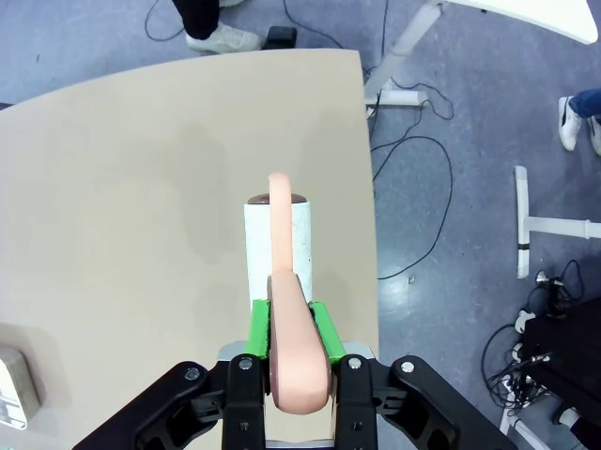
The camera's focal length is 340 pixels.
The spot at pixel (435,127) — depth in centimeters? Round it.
131 cm.
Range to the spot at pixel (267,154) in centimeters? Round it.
37 cm.
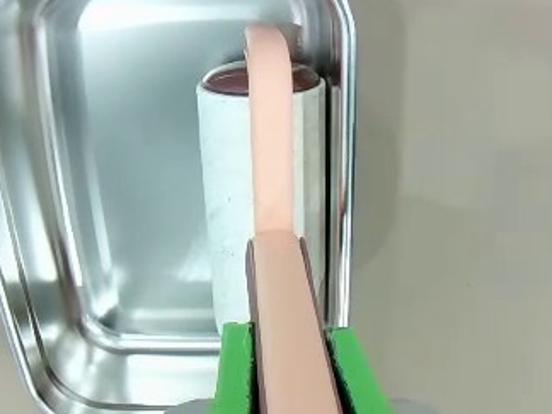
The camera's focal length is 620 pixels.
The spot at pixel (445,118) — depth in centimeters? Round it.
24 cm.
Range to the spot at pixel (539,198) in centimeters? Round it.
26 cm.
